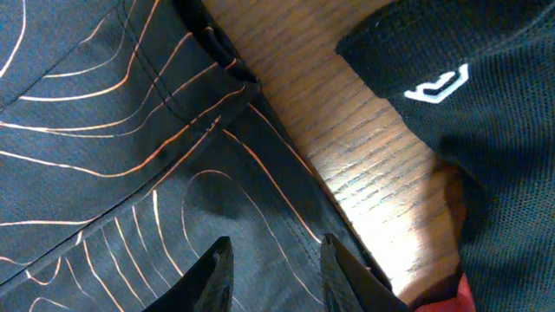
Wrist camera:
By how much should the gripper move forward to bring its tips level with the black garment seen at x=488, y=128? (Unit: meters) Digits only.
0.005
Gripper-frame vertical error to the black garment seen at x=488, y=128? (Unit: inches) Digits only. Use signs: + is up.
1.7
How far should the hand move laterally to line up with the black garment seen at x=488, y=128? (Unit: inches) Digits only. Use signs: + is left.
-2.5
